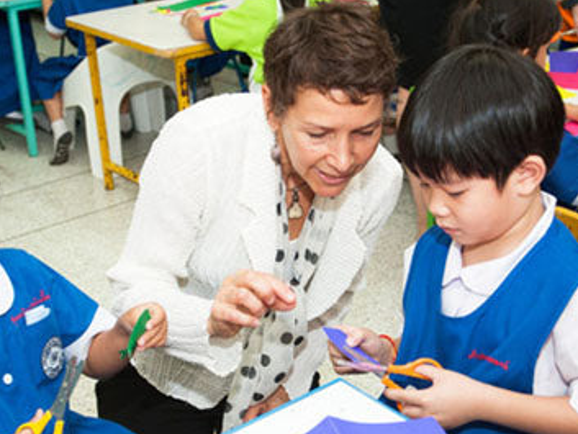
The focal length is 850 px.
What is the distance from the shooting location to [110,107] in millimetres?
3857

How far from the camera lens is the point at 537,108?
1262 millimetres

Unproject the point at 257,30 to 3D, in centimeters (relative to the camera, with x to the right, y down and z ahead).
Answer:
(-12, -73, 335)

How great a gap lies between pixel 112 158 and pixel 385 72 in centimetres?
275

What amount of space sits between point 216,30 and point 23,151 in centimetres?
154

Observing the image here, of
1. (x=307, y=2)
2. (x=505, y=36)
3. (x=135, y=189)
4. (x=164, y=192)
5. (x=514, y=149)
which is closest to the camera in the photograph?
(x=514, y=149)

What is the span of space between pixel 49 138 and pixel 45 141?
48 mm

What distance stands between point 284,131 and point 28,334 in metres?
0.53

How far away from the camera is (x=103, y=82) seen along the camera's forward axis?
3.82m

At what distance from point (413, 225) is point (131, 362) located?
6.42ft

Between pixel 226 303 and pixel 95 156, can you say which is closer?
pixel 226 303

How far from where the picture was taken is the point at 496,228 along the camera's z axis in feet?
4.24

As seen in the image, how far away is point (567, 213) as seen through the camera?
1.61 m

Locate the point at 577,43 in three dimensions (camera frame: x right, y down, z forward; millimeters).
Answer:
(1217, -732, 3642)

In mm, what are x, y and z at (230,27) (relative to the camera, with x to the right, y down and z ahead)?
(-230, -739, 3328)

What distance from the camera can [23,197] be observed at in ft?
12.4

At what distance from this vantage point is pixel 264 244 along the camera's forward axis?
1522mm

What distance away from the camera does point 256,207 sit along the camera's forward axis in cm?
151

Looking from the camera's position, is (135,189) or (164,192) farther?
(135,189)

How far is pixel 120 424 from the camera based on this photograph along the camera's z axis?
1579 mm

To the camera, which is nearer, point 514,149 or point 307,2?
point 514,149

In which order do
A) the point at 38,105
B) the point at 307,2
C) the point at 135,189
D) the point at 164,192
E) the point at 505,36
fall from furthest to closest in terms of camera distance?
the point at 38,105 → the point at 135,189 → the point at 307,2 → the point at 505,36 → the point at 164,192

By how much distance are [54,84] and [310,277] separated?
2.85 metres
